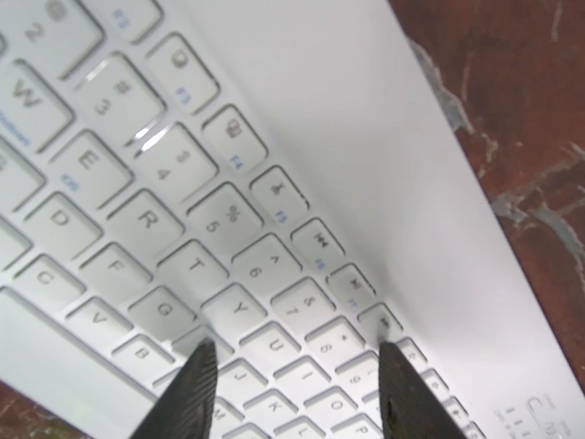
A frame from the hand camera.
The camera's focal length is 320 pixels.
Q1. Horizontal alignment with the white keyboard at (80,214) requires moving which way, left or right?
A1. Going by the photo, left.

Q2. wrist camera: gripper needs up or down to point at the white keyboard at (80,214)?
A2. Move the hand up.

